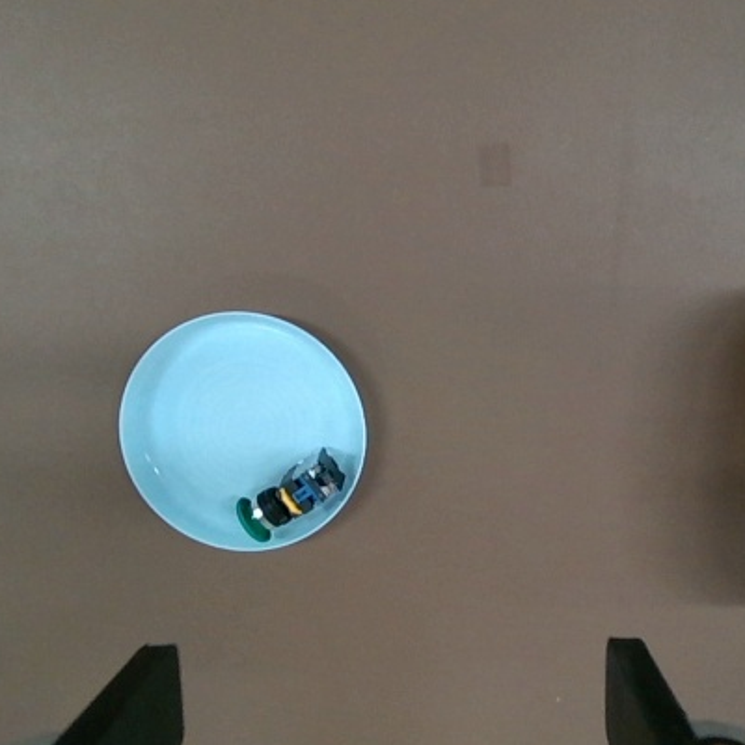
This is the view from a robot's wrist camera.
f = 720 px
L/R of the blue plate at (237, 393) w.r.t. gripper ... left
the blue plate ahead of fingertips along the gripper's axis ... 15.4 inches
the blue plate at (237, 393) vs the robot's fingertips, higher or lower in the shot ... higher
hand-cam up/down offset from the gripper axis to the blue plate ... up: 0.8 inches
